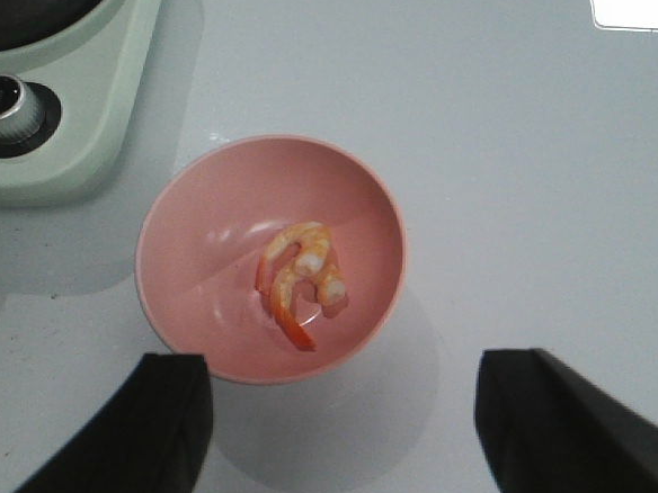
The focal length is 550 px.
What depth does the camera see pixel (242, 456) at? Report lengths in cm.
29.4
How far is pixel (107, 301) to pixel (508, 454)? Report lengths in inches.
11.3
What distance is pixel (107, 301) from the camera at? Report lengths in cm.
33.3
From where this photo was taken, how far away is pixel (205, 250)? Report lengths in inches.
12.6
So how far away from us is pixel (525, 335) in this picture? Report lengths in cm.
31.9
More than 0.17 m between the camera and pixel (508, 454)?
No
